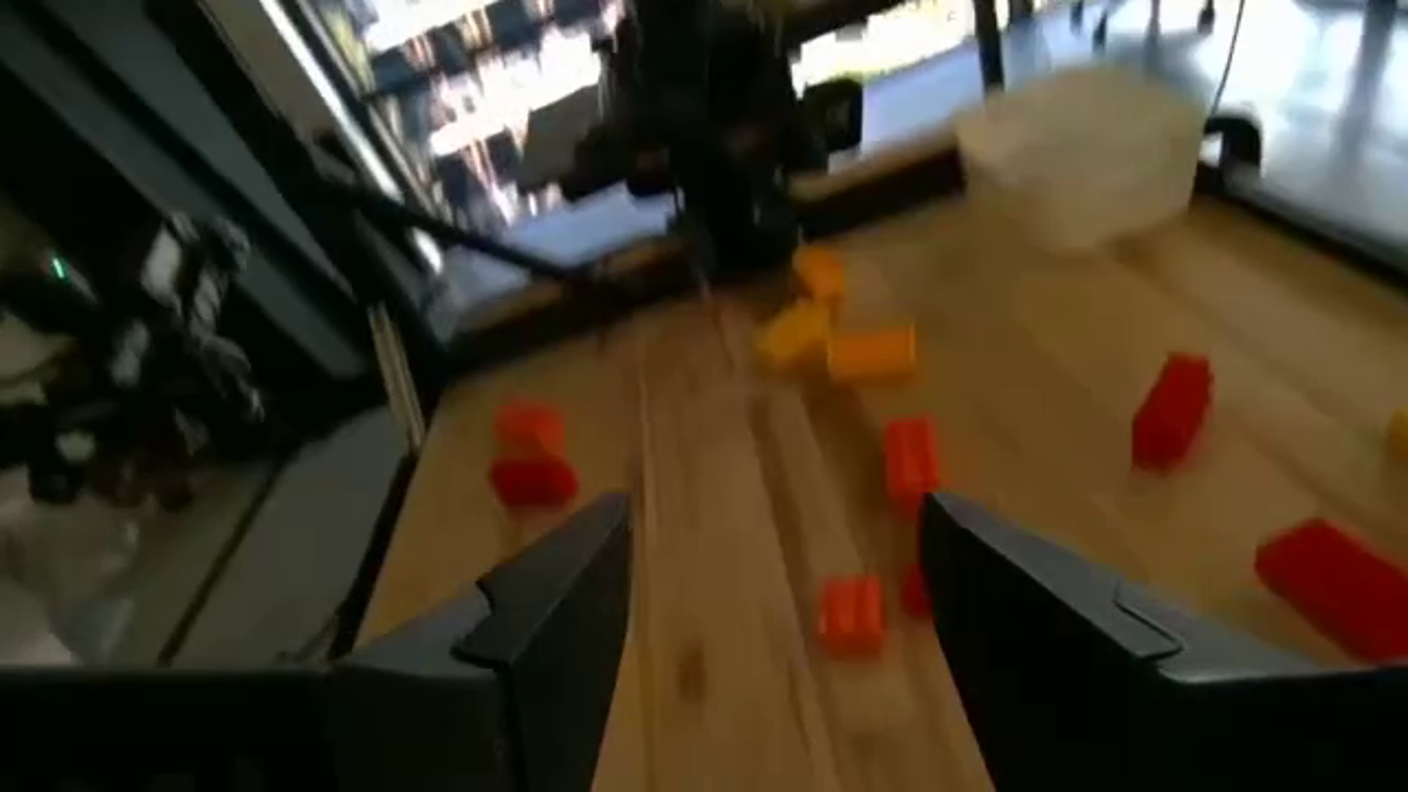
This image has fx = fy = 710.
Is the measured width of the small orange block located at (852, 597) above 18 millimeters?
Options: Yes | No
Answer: Yes
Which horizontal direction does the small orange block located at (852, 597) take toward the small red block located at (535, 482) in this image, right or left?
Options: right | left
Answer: left
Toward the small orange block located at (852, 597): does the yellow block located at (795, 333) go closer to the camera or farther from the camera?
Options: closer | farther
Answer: closer
